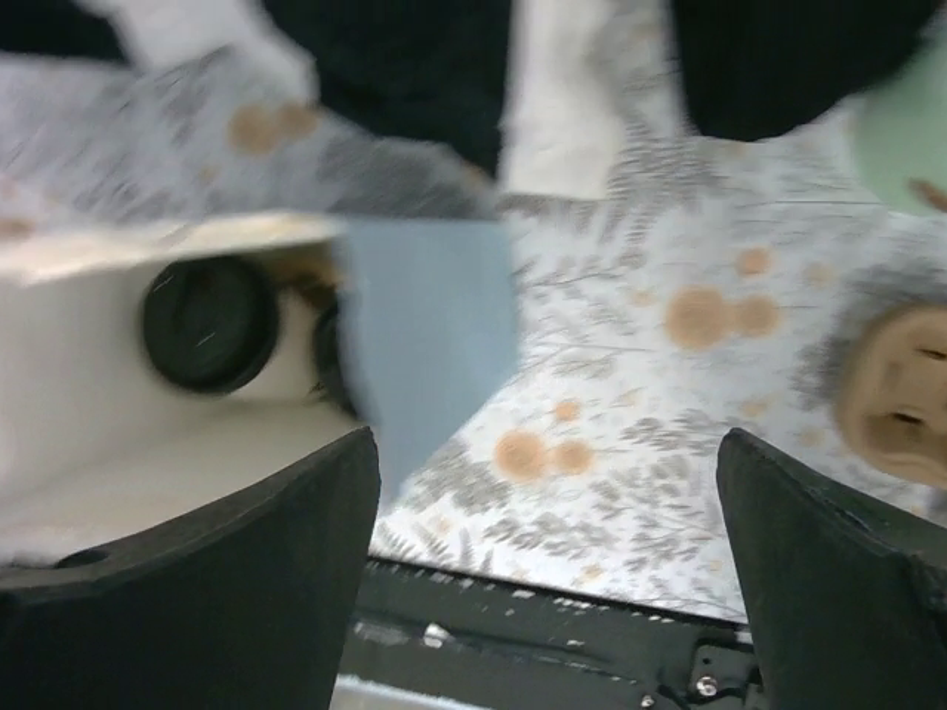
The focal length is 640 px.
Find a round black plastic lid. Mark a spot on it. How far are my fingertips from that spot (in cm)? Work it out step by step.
Where the fingertips would meet: pixel (547, 441), depth ≈ 14.9 cm
Round black plastic lid: pixel (210, 302), depth ≈ 36.4 cm
Forward = object depth − fingertip depth = 36.4 − 14.9 = 21.5 cm
Right of the fingertips ≈ -19.4 cm
Down from the fingertips ≈ -5.3 cm
Total distance = √(forward² + right² + down²) = √(21.5² + (-19.4)² + (-5.3)²) = 29.4 cm
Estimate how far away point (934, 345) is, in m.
0.391
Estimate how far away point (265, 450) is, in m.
0.377
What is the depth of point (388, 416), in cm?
24.3
